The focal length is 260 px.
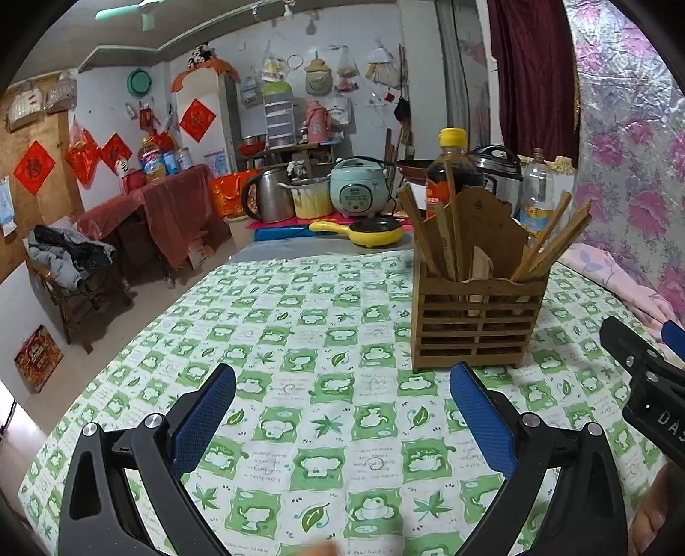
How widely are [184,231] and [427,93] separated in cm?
215.2

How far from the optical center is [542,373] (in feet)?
0.792

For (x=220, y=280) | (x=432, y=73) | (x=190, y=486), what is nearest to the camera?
(x=190, y=486)

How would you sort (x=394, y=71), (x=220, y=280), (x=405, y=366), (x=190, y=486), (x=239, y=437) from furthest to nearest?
(x=394, y=71) → (x=220, y=280) → (x=405, y=366) → (x=239, y=437) → (x=190, y=486)

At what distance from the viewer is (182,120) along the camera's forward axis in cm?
172.0

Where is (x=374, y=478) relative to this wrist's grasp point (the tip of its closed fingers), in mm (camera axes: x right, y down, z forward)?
(25, 119, 46)

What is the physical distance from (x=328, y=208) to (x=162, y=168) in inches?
51.15

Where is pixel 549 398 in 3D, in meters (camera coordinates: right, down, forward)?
(0.228, 0.118, 0.208)

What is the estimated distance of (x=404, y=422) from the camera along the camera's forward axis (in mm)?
225

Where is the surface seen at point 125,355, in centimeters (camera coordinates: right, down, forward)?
(-36.5, 10.6, 31.8)

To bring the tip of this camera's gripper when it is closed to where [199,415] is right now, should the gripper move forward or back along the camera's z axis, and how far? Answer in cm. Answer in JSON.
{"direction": "back", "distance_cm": 5.7}

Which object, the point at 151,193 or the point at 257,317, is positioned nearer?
the point at 257,317

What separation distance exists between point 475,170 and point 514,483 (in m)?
0.310

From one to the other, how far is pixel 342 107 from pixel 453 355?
7.479 ft

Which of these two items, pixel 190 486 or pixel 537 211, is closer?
pixel 190 486

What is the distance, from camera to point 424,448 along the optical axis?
196 millimetres

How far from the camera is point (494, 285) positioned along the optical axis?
0.732 ft

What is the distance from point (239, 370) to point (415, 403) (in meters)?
0.209

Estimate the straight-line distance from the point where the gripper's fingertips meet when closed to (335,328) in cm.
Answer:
24.1

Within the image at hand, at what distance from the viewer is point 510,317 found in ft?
0.771

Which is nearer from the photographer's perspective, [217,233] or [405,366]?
[405,366]

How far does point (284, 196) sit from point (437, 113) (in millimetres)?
1644

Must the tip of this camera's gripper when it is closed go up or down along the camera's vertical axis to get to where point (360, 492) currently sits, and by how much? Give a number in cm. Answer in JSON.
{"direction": "down", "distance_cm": 12.5}

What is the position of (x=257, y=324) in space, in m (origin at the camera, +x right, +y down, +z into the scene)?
(-0.133, 0.051, 0.387)

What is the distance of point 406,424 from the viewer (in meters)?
0.223

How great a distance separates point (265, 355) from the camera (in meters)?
0.324

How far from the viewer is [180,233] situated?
1540mm
